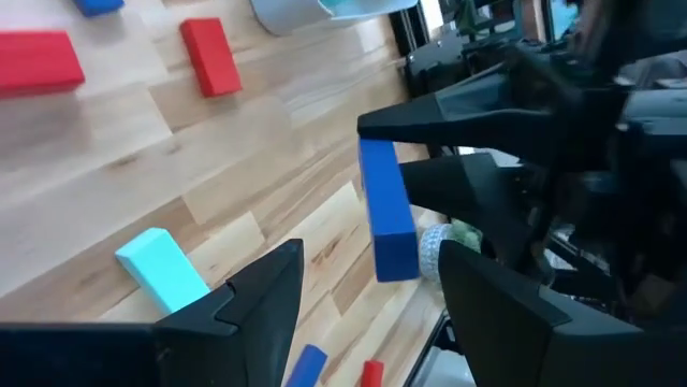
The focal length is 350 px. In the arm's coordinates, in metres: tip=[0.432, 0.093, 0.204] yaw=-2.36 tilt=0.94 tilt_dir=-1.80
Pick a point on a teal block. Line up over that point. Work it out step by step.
Teal block: pixel (154, 259)
Going straight down, the gripper lands at: (148, 242)
Offset right in the picture: about 0.004 m
Offset up in the picture: about -0.012 m
Picture right, in the arm's axes = (cos(yaw), sin(yaw)) = (cos(-2.36), sin(-2.36)) = (-0.710, -0.704)
Picture up, in the arm's axes = (-sin(yaw), cos(yaw)) = (0.704, -0.710)
Move = offset right * picture right + offset up * picture up = 0.004 * (-0.710, -0.704) + (-0.012) * (0.704, -0.710) = (-0.011, 0.006) m
New position = tip + move = (0.432, 0.093) + (-0.011, 0.006) = (0.421, 0.099) m
Length of the move = sqrt((-0.011)^2 + 0.006^2) = 0.013 m
Lined up before moving (within 0.02 m)? 0.013 < 0.02, so yes
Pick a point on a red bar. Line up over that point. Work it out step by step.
Red bar: pixel (373, 370)
Going straight down, the gripper lands at: (148, 242)
Offset right in the picture: about 0.284 m
Offset up in the picture: about -0.174 m
Picture right, in the arm's axes = (cos(yaw), sin(yaw)) = (cos(-2.36), sin(-2.36)) = (-0.710, -0.704)
Picture up, in the arm's axes = (-sin(yaw), cos(yaw)) = (0.704, -0.710)
Move = offset right * picture right + offset up * picture up = 0.284 * (-0.710, -0.704) + (-0.174) * (0.704, -0.710) = (-0.324, -0.076) m
New position = tip + move = (0.432, 0.093) + (-0.324, -0.076) = (0.108, 0.017) m
Length of the move = sqrt((-0.324)^2 + (-0.076)^2) = 0.333 m
Lined up before moving (within 0.02 m)? 0.333 >= 0.02, so no
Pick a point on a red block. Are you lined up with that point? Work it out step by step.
Red block: pixel (204, 37)
Going straight down, the gripper lands at: (148, 242)
Offset right in the picture: about 0.035 m
Offset up in the picture: about 0.164 m
Picture right, in the arm's axes = (cos(yaw), sin(yaw)) = (cos(-2.36), sin(-2.36)) = (-0.710, -0.704)
Picture up, in the arm's axes = (-sin(yaw), cos(yaw)) = (0.704, -0.710)
Move = offset right * picture right + offset up * picture up = 0.035 * (-0.710, -0.704) + 0.164 * (0.704, -0.710) = (0.091, -0.141) m
New position = tip + move = (0.432, 0.093) + (0.091, -0.141) = (0.523, -0.048) m
Length of the move = sqrt(0.091^2 + (-0.141)^2) = 0.168 m
Lined up (within 0.02 m)? 0.168 >= 0.02, so no
